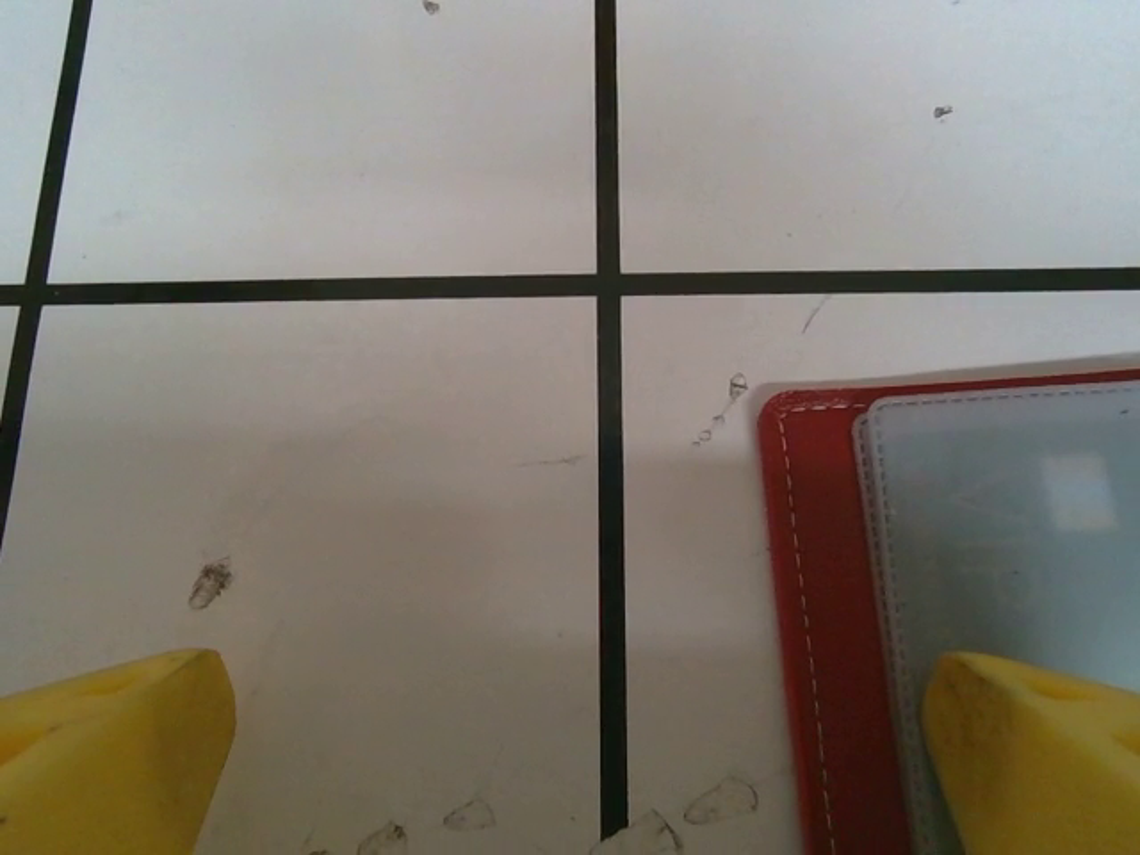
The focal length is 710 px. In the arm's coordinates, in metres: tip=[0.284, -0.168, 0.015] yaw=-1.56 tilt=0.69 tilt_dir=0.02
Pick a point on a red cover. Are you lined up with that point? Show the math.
Red cover: pixel (852, 811)
Spot straight below the gripper: (577, 678)
Error right in the picture ≈ 0.038 m
Error up in the picture ≈ -0.017 m
Picture right, in the arm's axes = (cos(yaw), sin(yaw)) = (cos(-1.56), sin(-1.56)) = (0.011, -1.000)
Picture up, in the arm's axes = (-sin(yaw), cos(yaw)) = (1.000, 0.011)
Move = error right × picture right + error up × picture up = 0.038 × (0.011, -1.000) + (-0.017) × (1.000, 0.011) = (-0.017, -0.038) m
New position = tip + move = (0.284, -0.168) + (-0.017, -0.038) = (0.267, -0.206) m
Distance to move = √((-0.017)² + (-0.038)²) = 0.042 m
Lined up (within 0.02 m)? 0.042 ≥ 0.02, so no
